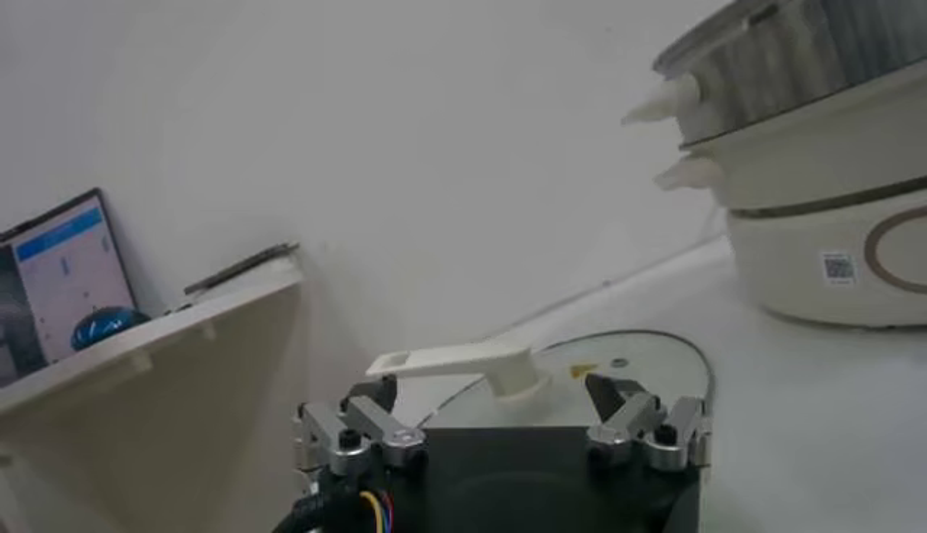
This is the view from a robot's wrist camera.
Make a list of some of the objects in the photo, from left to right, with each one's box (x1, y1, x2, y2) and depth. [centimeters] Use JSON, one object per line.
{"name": "blue computer mouse", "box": [71, 307, 151, 351], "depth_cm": 47.4}
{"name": "glass pot lid", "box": [421, 330, 714, 427], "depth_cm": 37.4}

